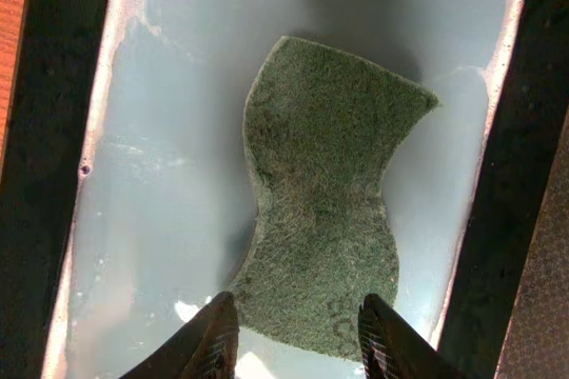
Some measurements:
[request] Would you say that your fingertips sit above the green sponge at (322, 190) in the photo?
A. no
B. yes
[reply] A.
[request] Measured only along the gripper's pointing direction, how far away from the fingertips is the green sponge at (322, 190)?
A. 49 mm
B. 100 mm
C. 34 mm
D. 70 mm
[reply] A.
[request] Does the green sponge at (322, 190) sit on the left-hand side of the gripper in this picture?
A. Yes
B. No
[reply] B.
